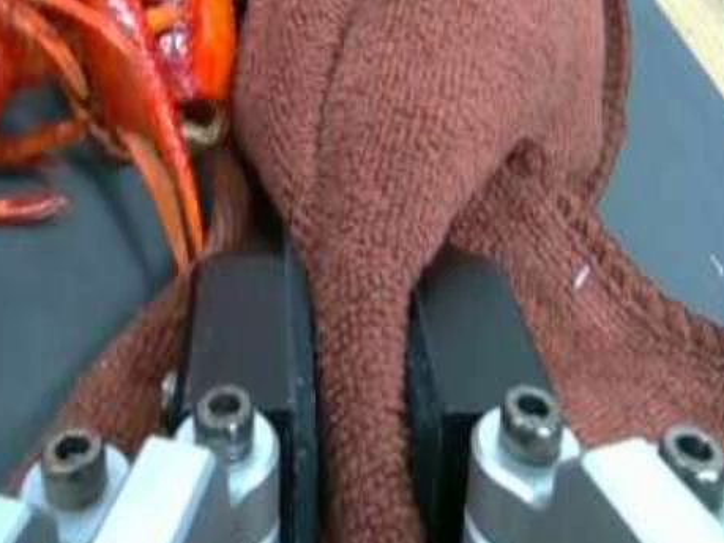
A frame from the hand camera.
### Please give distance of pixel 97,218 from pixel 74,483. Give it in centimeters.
5.4 cm.

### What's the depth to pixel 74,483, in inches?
3.2 in.

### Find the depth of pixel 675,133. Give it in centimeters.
34.9 cm.

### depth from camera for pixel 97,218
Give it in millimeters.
128 mm.

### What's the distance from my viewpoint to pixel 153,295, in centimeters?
12.9 cm.

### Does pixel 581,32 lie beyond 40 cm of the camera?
No.

